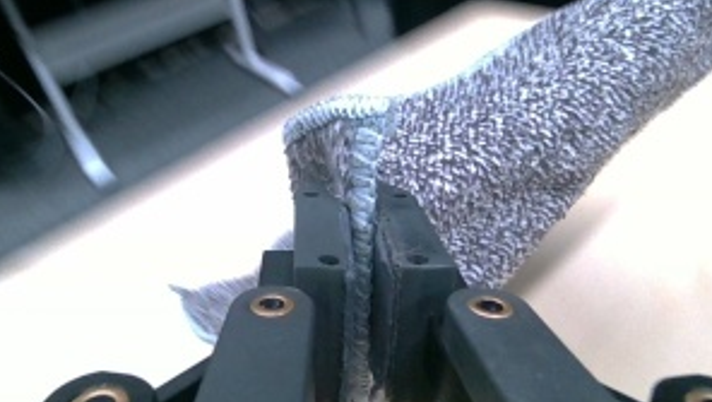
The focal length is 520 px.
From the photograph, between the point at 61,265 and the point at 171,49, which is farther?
the point at 171,49

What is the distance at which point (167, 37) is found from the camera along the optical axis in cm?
193.3

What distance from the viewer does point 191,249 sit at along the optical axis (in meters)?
0.381

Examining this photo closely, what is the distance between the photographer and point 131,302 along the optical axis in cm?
34.6

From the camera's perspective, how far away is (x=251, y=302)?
0.072 metres

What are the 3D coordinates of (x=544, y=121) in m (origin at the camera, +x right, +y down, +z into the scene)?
(0.049, -0.021, 0.143)

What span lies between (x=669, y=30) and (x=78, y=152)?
6.140 feet

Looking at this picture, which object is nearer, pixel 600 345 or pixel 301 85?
pixel 600 345

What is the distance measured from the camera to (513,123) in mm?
141

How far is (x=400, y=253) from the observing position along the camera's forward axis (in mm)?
83

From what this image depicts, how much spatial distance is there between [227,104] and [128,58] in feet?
2.301

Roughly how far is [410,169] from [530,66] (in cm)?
5.1

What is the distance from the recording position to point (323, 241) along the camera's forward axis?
0.284 ft

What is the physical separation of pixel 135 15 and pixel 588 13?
2008 mm

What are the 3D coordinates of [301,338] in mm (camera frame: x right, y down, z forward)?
(-7, 17, 65)

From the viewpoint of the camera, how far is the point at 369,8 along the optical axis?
2.477m

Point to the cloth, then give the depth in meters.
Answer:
(542,138), 0.142 meters

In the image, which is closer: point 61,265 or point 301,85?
point 61,265
